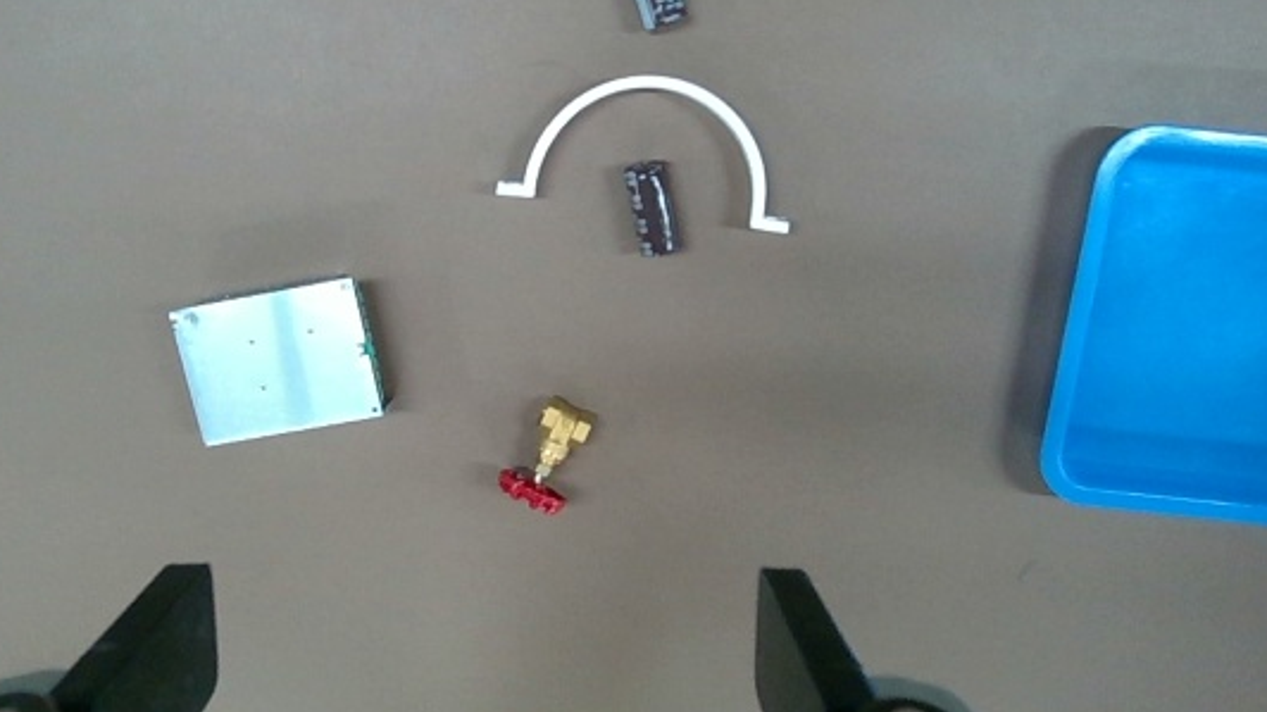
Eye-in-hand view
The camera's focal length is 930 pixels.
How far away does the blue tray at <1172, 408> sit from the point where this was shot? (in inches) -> 26
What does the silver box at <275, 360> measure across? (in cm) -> 13
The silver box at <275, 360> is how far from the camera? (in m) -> 0.63
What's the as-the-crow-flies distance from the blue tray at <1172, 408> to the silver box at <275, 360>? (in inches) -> 25
